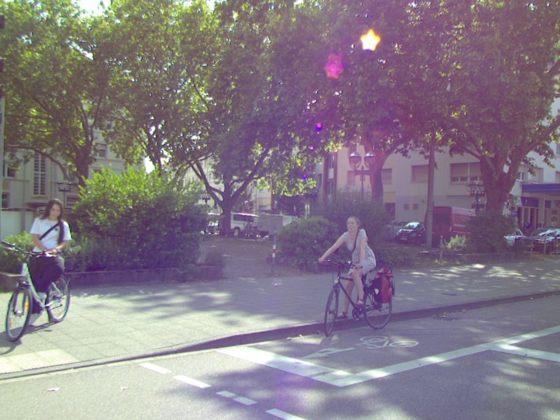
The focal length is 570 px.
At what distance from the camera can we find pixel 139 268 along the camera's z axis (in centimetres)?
1207

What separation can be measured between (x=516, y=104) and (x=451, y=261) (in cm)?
567

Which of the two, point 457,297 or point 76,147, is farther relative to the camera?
point 76,147

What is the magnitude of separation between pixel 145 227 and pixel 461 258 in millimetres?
13277

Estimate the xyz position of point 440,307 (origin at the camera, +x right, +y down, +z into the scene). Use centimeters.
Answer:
(306, 179, 1072)

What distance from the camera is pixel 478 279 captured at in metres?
15.6

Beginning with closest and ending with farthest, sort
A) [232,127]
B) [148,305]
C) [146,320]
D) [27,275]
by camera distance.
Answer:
[27,275] → [146,320] → [148,305] → [232,127]

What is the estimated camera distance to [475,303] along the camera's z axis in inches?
458

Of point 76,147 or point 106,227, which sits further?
point 76,147

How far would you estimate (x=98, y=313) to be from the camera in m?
8.57

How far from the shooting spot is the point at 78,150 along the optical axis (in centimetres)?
4703

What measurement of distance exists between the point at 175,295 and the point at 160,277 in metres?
1.93

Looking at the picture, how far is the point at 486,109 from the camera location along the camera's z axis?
19560 mm

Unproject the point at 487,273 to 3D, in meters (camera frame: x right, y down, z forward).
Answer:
(6.42, 1.91, 17.37)

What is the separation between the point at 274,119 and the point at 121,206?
81.7ft

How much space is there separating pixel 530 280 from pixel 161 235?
10.6 metres

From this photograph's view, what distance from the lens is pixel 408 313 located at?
10.0 metres

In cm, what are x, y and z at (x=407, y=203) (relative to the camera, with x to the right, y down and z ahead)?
(1183, -54, 5227)

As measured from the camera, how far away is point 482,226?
24.1 meters

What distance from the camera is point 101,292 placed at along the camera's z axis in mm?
10395

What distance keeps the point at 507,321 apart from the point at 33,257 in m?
7.66

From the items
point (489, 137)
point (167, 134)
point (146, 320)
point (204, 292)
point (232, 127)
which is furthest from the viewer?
point (167, 134)

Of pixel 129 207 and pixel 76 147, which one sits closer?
pixel 129 207
